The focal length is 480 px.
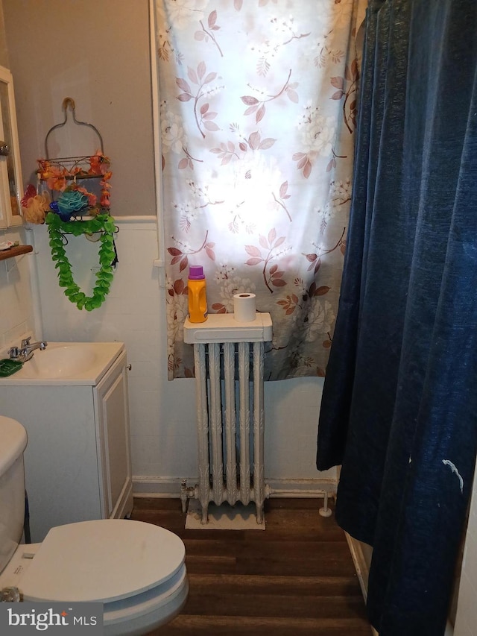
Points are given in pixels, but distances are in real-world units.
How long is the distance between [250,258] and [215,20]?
893 mm

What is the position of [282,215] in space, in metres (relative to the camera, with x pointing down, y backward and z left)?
(-0.41, -1.97, -0.18)

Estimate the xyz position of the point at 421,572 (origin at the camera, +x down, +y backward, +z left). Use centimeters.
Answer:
(51, -97, -37)

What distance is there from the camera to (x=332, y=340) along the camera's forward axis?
1.97 meters

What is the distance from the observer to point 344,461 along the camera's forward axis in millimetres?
1604

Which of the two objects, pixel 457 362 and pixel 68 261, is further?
pixel 68 261

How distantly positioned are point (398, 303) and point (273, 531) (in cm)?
132

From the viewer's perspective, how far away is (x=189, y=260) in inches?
79.5

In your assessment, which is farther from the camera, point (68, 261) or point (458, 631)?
point (68, 261)

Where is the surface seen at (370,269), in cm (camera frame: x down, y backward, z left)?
(-14, -142, -39)

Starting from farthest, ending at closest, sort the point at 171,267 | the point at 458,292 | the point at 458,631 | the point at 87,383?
the point at 171,267, the point at 87,383, the point at 458,631, the point at 458,292

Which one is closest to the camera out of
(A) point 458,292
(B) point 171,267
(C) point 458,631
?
(A) point 458,292

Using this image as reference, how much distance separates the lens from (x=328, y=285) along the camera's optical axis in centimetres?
205

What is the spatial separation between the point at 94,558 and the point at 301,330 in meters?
1.20

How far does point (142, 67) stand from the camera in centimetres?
193

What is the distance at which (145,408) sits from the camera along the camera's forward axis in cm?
227

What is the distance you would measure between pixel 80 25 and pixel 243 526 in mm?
2183

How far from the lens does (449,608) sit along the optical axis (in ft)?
3.66

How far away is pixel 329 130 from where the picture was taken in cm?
189

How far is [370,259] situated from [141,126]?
1133 mm

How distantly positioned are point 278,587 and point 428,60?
69.9 inches

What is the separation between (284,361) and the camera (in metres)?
2.13

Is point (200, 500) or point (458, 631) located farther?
point (200, 500)
